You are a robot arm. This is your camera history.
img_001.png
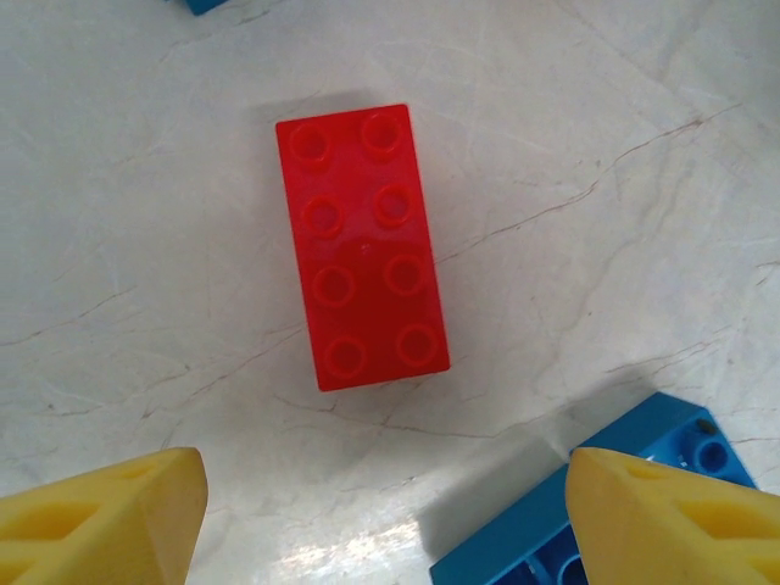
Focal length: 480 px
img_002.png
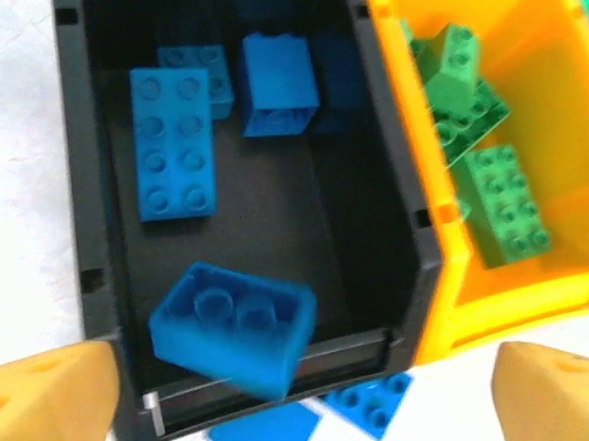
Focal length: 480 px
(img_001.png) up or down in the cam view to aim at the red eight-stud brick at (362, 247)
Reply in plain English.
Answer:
In the wrist camera frame, the gripper points at the red eight-stud brick at (362, 247) by going up.
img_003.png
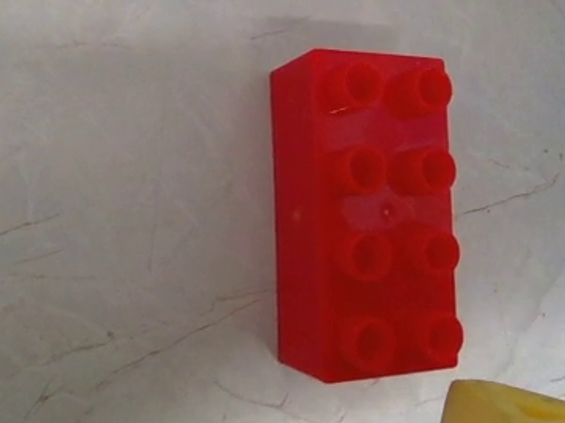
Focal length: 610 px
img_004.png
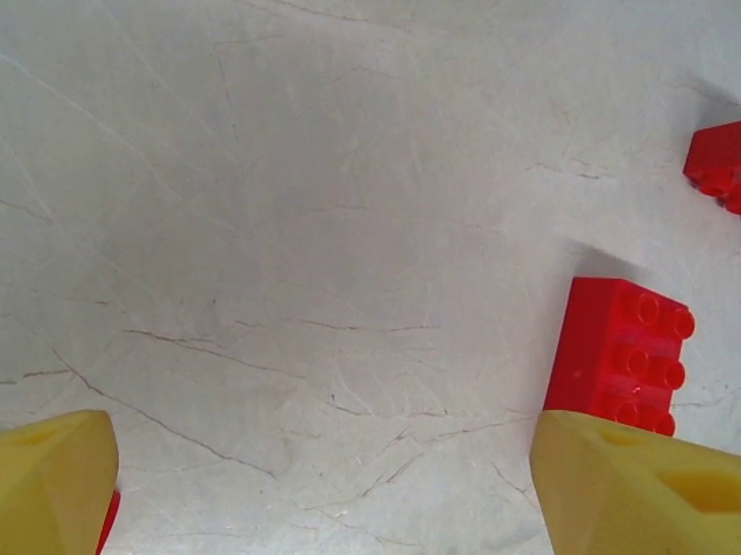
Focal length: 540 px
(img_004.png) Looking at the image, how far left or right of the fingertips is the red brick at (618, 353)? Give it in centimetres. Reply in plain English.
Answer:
Laterally, the red brick at (618, 353) lies away from the gripper tips by 8.9 cm right.
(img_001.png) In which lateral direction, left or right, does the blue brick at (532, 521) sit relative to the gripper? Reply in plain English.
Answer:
To center on the blue brick at (532, 521), the arm must translate right.
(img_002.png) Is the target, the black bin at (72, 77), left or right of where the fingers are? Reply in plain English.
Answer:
Compared with the jaws, the black bin at (72, 77) is off to the left.
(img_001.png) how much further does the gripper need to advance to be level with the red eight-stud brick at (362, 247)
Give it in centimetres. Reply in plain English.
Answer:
Along where the gripper points, the separation between its tips and the red eight-stud brick at (362, 247) is 3.5 cm.
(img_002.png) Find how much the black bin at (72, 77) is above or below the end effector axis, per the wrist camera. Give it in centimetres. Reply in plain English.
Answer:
To bring the jaws onto the black bin at (72, 77) vertically in the wrist view, the gripper should travel 3.7 cm up.
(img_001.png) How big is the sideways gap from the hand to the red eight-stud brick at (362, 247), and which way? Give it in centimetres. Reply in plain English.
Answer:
Lining my fingers up with the red eight-stud brick at (362, 247) takes a sideways move of 0.5 cm left.
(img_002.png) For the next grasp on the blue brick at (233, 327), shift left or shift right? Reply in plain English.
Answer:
Measured against the claw, the blue brick at (233, 327) lies left.
